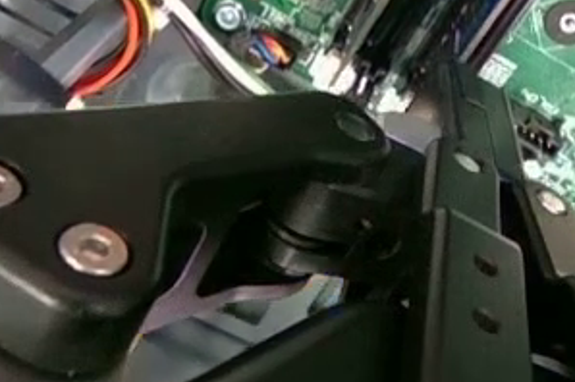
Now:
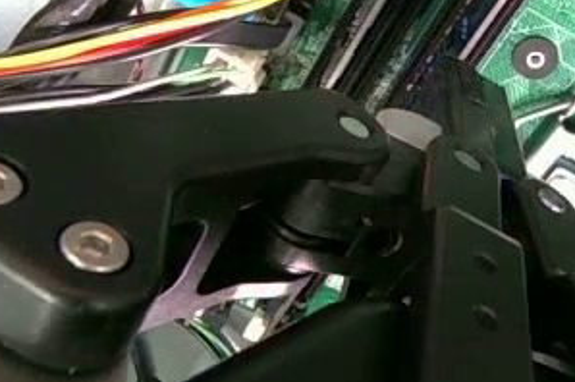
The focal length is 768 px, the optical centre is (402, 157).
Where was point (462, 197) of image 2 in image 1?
on the gripper
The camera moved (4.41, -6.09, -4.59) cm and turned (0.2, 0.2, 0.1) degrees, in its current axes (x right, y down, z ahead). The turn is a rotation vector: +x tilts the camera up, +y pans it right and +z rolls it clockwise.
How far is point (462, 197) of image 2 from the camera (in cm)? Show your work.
Match in image 1: it moves with the camera, so can't triangulate
Estimated depth ≈ 11.3 cm
